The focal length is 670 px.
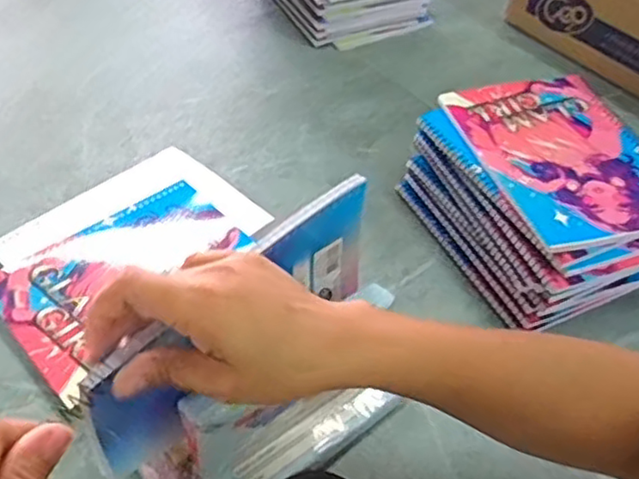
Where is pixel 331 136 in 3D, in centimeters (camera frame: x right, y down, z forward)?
(1.2, -11.2, 72.1)

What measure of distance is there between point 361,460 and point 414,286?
0.17 m

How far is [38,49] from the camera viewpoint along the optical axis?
0.80 metres

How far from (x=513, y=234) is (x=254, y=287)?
0.961 ft

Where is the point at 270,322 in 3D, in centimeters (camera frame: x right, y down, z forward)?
(-2.2, 3.7, 29.9)

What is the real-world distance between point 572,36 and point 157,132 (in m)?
0.52

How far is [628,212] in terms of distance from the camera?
537 millimetres

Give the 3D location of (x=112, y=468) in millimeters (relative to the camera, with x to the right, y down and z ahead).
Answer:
(-138, 152, 445)

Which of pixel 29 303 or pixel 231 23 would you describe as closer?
pixel 29 303

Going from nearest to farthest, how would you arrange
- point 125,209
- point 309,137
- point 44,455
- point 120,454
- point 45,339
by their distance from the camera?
point 44,455
point 120,454
point 45,339
point 125,209
point 309,137

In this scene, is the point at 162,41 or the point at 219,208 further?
the point at 162,41

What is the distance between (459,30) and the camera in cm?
90.2

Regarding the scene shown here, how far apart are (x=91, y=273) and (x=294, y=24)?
458 mm

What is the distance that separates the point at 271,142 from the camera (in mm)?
705

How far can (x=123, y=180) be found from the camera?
62.7 cm

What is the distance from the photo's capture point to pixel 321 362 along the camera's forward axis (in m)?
0.31

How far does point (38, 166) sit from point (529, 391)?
0.52m

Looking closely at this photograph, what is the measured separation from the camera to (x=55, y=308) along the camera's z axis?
524 millimetres

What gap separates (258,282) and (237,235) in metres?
0.28

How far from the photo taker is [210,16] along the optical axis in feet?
2.90

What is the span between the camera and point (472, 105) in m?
0.62

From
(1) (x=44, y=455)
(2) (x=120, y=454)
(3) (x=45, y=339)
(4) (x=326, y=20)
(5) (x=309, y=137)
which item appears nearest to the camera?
(1) (x=44, y=455)

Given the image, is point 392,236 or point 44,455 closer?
point 44,455
